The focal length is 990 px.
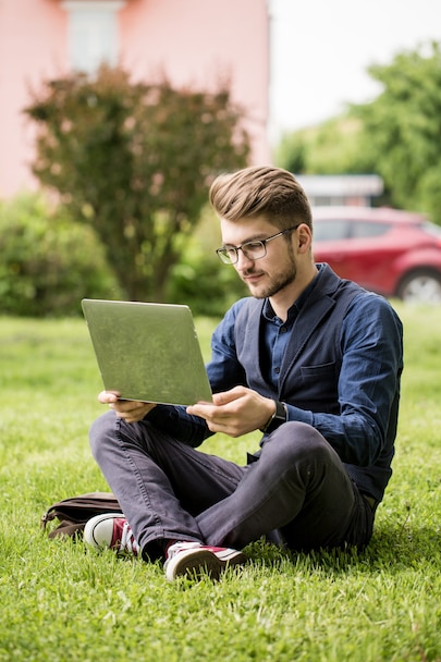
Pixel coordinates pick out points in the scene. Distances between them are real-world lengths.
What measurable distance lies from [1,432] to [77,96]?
5.83 meters

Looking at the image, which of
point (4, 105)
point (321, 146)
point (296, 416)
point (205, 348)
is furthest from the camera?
point (321, 146)

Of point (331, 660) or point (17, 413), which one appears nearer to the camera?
point (331, 660)

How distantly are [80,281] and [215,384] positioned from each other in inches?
368

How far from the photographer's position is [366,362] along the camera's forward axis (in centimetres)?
313

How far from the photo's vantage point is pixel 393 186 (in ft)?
122

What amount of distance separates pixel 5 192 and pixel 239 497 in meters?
19.7

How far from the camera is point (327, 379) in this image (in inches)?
131

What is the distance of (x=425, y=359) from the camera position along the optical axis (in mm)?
8808

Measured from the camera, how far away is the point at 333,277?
341 cm

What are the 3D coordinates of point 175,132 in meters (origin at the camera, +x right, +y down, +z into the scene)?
(-0.48, -2.15, 10.72)

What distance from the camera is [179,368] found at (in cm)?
303

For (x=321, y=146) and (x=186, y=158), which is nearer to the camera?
(x=186, y=158)

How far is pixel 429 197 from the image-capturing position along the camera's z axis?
114 ft

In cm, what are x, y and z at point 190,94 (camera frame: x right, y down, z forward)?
(-33, -258, 1080)

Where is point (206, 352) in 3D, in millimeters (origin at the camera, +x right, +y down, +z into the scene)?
(-124, 186, 8679)

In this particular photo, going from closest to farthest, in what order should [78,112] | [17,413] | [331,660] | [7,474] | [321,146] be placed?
1. [331,660]
2. [7,474]
3. [17,413]
4. [78,112]
5. [321,146]

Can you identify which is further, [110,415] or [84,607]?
[110,415]

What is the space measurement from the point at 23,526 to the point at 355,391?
150 cm

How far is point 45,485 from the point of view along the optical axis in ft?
14.8

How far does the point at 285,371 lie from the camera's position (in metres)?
3.35

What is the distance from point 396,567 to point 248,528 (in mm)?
512

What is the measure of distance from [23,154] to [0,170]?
69 centimetres
